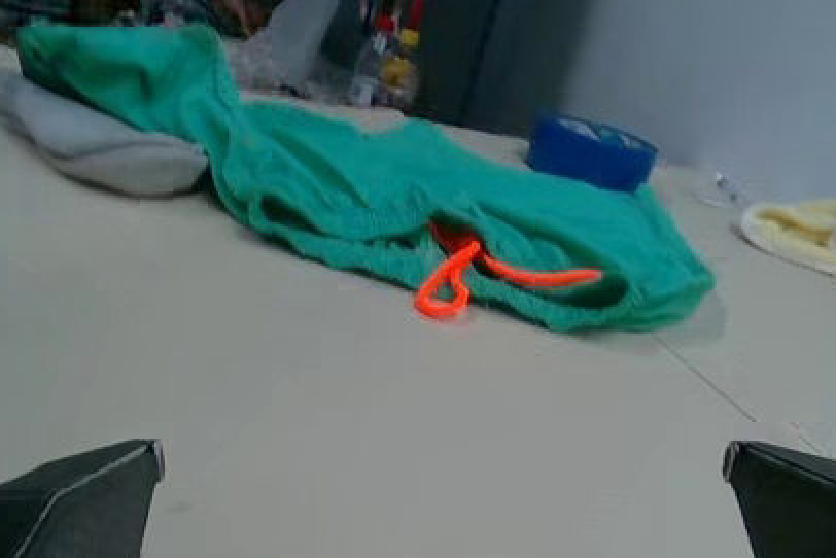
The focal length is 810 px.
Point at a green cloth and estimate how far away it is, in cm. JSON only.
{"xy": [346, 194], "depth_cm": 49.5}
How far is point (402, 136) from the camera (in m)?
0.636
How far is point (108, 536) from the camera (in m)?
0.085
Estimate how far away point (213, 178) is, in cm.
48.2
